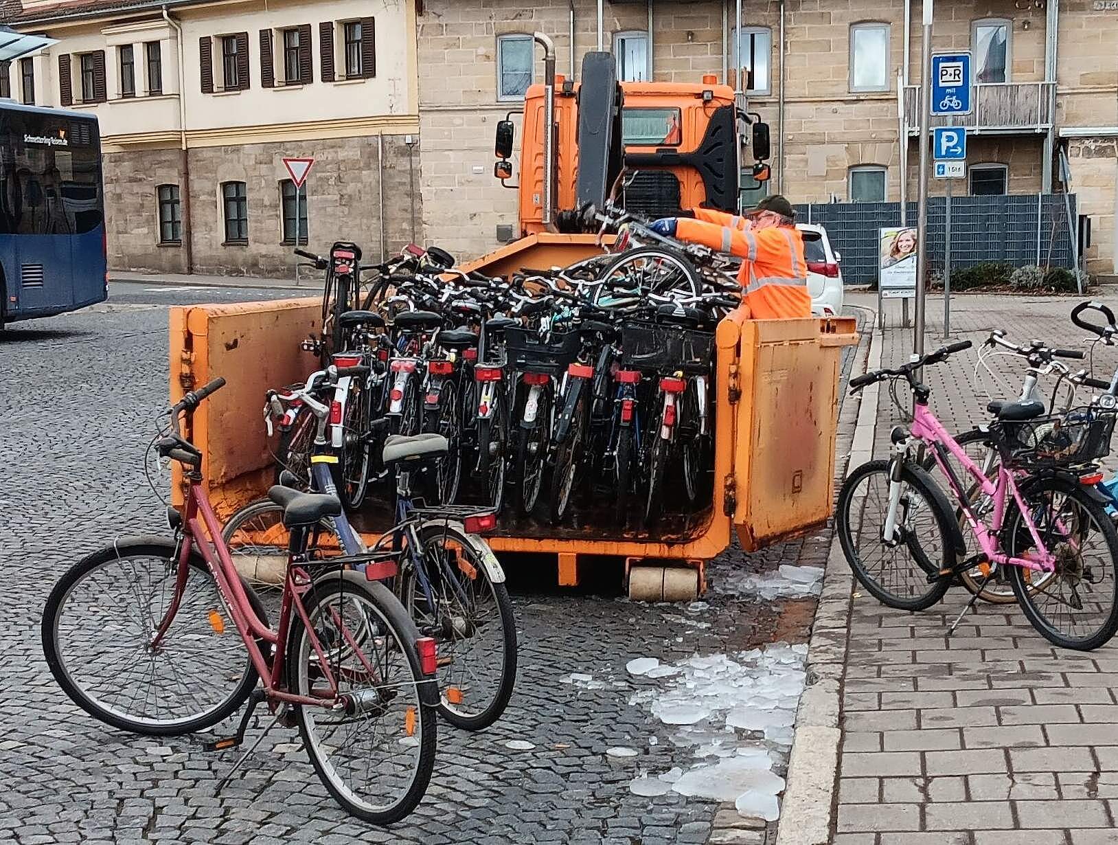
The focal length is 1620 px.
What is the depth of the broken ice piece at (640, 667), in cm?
623.0
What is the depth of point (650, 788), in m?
4.887
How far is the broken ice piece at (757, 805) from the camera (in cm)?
468.0
